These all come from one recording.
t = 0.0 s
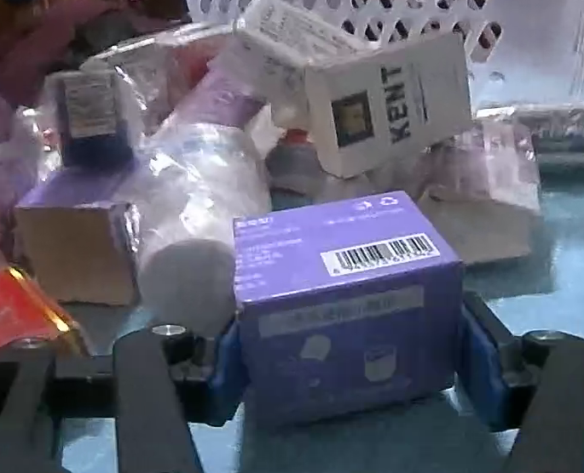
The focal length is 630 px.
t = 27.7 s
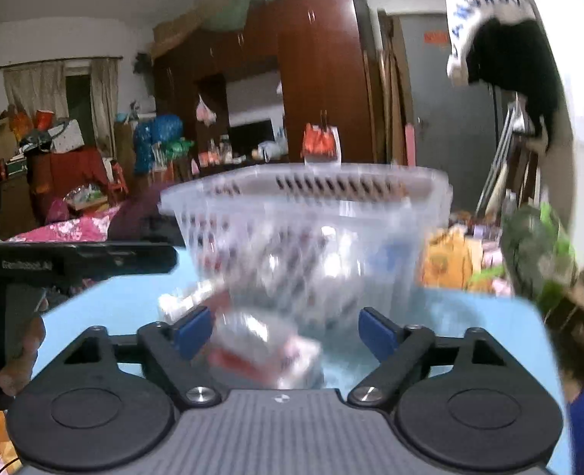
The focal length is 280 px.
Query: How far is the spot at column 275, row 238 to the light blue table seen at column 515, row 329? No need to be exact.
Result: 26 centimetres or so.
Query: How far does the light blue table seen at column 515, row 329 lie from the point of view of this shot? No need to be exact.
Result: It's about 21 centimetres away.
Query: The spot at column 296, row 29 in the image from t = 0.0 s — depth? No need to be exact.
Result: Looks like 23 centimetres.
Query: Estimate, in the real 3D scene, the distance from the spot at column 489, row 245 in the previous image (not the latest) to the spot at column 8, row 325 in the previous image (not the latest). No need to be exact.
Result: Around 15 centimetres, point to point.
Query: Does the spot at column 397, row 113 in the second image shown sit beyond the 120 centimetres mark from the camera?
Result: yes
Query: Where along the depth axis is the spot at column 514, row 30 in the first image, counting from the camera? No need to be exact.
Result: It's about 28 centimetres away.
